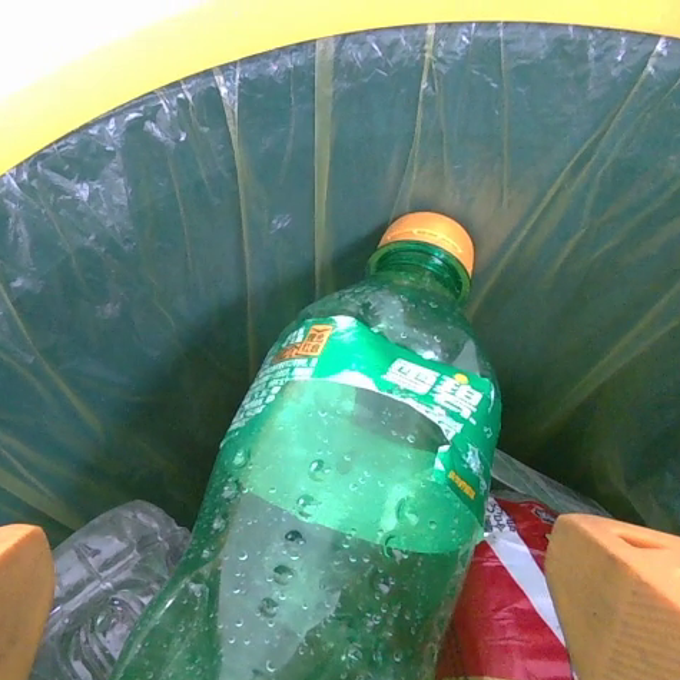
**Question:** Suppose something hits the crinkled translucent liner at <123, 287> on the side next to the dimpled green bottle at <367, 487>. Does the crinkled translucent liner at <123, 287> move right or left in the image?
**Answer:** Left

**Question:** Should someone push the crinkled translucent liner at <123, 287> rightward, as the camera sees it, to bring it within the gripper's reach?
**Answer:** Yes

